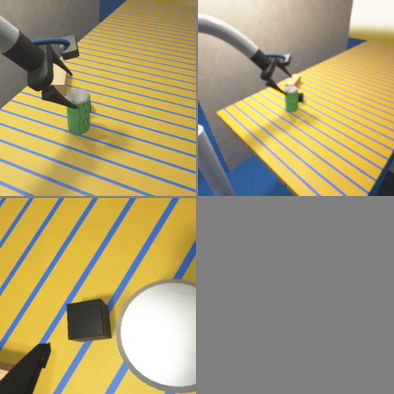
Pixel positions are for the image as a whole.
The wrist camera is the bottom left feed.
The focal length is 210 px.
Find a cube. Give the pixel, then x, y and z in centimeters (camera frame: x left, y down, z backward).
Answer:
[88, 320], at (1.0, 2.7, -21.8)

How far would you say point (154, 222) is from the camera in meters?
0.273

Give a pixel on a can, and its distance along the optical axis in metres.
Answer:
(176, 336), 0.114 metres

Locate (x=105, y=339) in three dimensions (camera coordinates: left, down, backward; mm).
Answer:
(-10, 53, -247)

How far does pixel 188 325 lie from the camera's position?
0.114 meters

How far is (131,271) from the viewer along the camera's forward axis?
0.263m

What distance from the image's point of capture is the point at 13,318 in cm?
29.2

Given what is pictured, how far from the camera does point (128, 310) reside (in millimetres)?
125

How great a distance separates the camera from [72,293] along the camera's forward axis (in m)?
0.277

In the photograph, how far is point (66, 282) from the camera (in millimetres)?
285

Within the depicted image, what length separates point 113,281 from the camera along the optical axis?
10.46 inches
